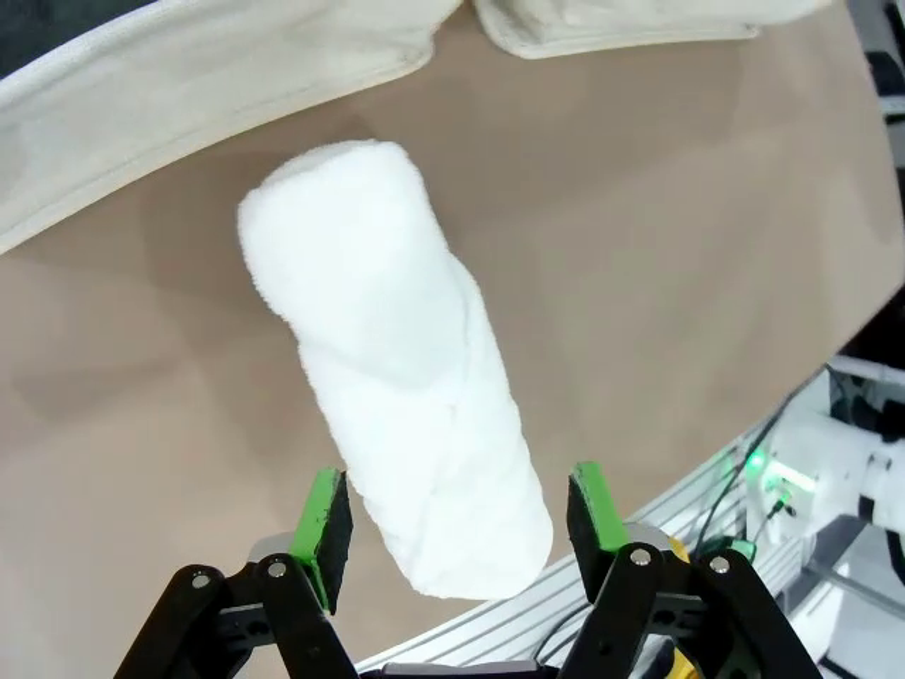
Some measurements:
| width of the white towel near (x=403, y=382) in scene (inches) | 3.1 |
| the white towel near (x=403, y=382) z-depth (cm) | 19.5 |
